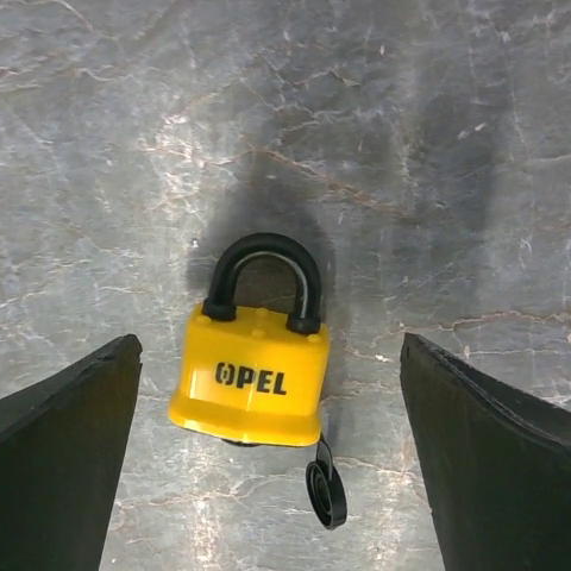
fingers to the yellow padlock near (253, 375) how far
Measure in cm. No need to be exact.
1
